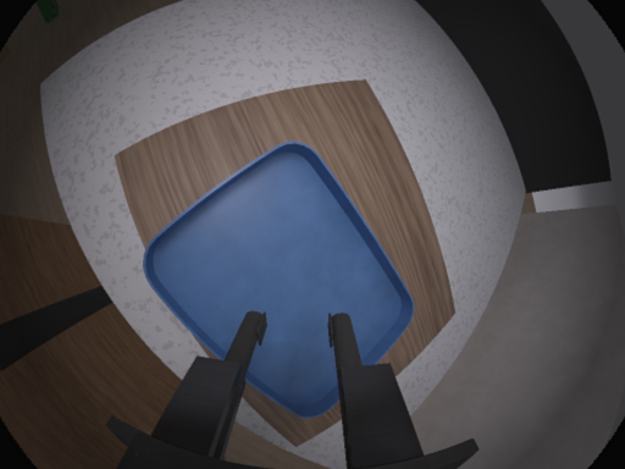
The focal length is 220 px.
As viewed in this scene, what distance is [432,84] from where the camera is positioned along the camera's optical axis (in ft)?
1.283

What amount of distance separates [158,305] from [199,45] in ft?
1.125

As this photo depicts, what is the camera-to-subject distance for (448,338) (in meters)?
0.366

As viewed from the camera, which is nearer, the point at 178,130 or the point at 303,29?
the point at 178,130

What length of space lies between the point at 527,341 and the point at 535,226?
54.3 cm

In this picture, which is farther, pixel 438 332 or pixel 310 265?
pixel 438 332

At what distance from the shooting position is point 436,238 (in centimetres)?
34.7

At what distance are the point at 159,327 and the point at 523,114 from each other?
112.5 centimetres

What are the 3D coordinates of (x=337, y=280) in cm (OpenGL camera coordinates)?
(3.0, -5.5, -26.8)

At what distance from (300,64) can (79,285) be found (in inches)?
31.96

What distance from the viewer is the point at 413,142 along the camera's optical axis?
1.114ft

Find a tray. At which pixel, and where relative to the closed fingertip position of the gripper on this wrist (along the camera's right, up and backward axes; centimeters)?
[282,270], offset (-2.3, 1.5, -10.8)

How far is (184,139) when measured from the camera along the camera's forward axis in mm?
208

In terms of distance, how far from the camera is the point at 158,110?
194mm

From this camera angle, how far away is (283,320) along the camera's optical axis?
240 millimetres

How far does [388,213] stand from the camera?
30.6 centimetres

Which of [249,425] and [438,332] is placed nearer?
[249,425]

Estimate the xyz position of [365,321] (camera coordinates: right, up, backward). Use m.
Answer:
(0.071, -0.117, -0.282)
